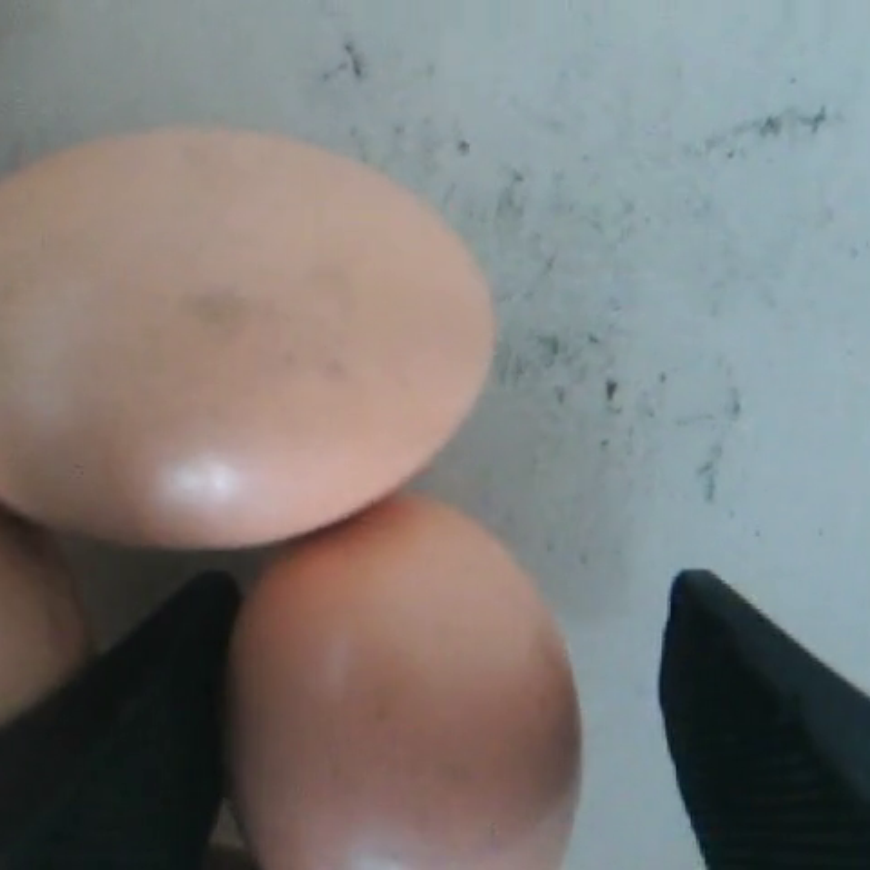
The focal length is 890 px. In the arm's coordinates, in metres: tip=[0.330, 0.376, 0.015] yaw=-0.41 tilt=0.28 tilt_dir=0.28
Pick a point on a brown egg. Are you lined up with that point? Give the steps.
Brown egg: pixel (408, 696)
Going straight down, the gripper lands at: (453, 634)
Error right in the picture: about -0.013 m
Error up in the picture: about 0.009 m (as if seen from straight overhead; perspective puts the point's pixel below the landing spot)
Picture right, in the arm's axes = (cos(yaw), sin(yaw)) = (cos(-0.41), sin(-0.41)) = (0.917, -0.399)
Picture up, in the arm's axes = (-sin(yaw), cos(yaw)) = (0.399, 0.917)
Move = error right * picture right + error up * picture up = -0.013 * (0.917, -0.399) + 0.009 * (0.399, 0.917) = (-0.008, 0.013) m
Target = tip + move = (0.330, 0.376) + (-0.008, 0.013) = (0.322, 0.389) m
Length of the move = sqrt((-0.008)^2 + 0.013^2) = 0.015 m
Lined up (within 0.02 m)? 0.015 < 0.02, so yes
